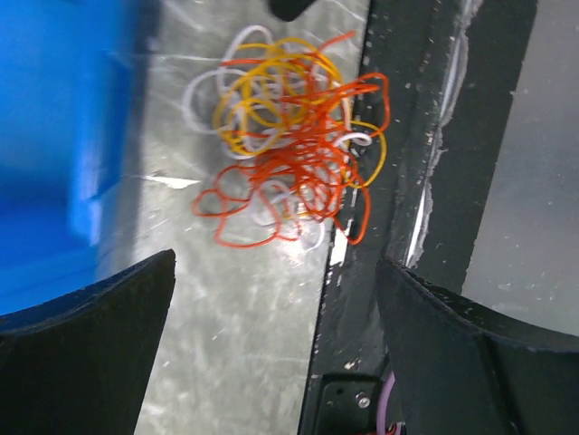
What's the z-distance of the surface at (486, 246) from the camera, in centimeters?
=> 28.8 cm
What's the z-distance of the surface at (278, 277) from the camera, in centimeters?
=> 27.5 cm
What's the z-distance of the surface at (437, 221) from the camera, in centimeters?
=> 27.4 cm
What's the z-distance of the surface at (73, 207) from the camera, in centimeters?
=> 18.6 cm
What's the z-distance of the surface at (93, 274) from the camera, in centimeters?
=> 20.5 cm
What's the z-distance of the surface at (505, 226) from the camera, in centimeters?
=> 28.5 cm
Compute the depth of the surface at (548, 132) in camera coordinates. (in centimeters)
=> 26.8 cm
